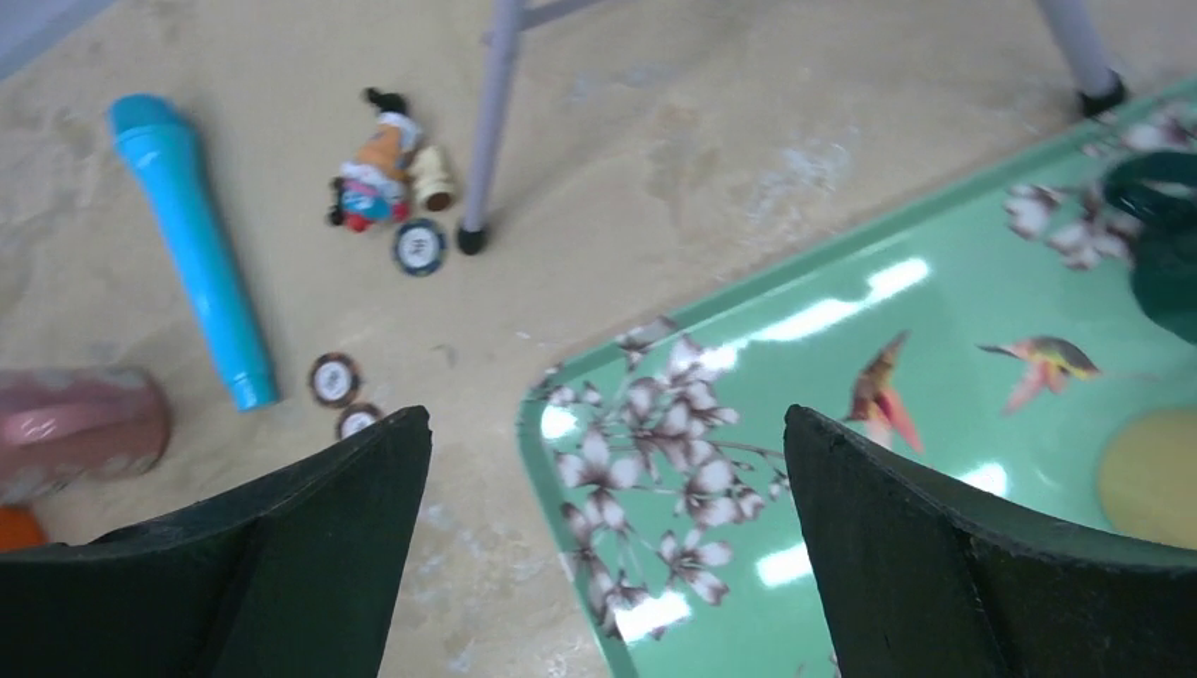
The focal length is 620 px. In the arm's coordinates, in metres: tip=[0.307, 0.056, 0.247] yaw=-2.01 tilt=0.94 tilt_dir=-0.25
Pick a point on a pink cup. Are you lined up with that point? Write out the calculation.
Pink cup: at (71, 425)
Spot straight below the gripper: (701, 429)
Gap right in the image ≈ -0.363 m
Gap up in the image ≈ 0.001 m
Image right, in the arm's axes = (cos(yaw), sin(yaw)) = (cos(-2.01), sin(-2.01)) = (-0.425, -0.905)
Image up, in the arm's axes = (-sin(yaw), cos(yaw)) = (0.905, -0.425)
Move = gap right * image right + gap up * image up = -0.363 * (-0.425, -0.905) + 0.001 * (0.905, -0.425) = (0.155, 0.328) m
New position = tip + move = (0.307, 0.056) + (0.155, 0.328) = (0.462, 0.384) m
Distance to move = sqrt(0.155^2 + 0.328^2) = 0.363 m
Lined up (within 0.02 m)? 0.363 >= 0.02, so no
